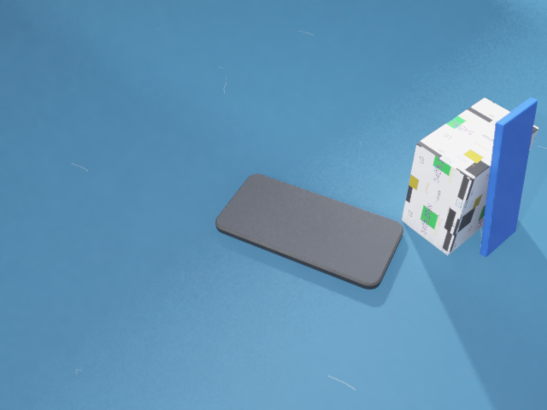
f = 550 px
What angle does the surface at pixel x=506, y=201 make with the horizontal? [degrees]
80
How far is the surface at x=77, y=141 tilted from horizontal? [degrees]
0
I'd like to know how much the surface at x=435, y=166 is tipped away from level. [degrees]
90
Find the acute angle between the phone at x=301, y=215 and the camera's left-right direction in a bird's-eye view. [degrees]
28
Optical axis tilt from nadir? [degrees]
42
